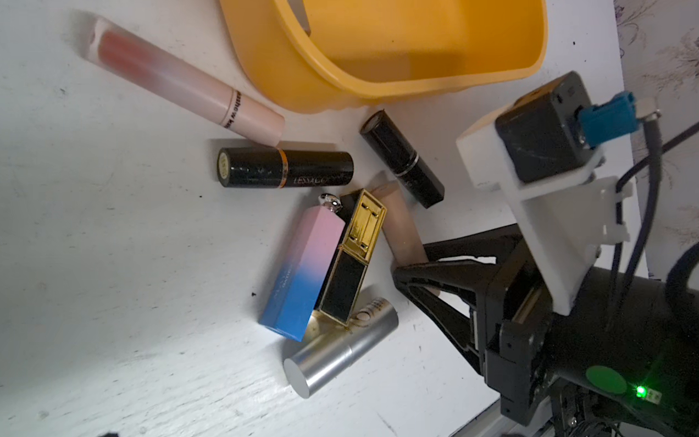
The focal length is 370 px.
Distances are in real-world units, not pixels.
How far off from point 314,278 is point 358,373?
0.08 metres

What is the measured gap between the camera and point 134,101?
0.552 feet

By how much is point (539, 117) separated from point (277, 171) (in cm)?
11.9

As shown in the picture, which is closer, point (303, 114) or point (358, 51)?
point (303, 114)

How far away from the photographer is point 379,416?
24.3 cm

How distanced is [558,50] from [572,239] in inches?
15.34

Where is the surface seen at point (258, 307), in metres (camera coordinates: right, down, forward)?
(-0.051, 0.046, 0.196)

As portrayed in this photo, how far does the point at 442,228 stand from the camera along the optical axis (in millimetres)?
305

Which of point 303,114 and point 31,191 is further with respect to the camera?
point 303,114

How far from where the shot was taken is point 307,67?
0.16 m

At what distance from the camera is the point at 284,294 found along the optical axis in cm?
18.8

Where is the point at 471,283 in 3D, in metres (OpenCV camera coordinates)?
(0.064, 0.033, 0.200)

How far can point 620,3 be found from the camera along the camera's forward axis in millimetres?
670

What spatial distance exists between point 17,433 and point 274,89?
17.7 cm

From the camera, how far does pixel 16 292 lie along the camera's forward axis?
0.13m

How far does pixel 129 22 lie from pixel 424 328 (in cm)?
25.3

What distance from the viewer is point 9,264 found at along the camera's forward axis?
13.2 centimetres

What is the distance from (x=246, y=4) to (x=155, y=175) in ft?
0.27

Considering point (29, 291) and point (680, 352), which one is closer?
point (29, 291)

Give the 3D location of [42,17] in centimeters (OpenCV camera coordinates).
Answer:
(-12.8, -7.8, 14.9)

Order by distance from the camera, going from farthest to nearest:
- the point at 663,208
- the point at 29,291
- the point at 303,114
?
the point at 663,208 → the point at 303,114 → the point at 29,291

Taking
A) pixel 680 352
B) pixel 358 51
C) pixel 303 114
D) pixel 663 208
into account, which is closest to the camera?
pixel 680 352

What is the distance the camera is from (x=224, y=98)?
7.05 inches
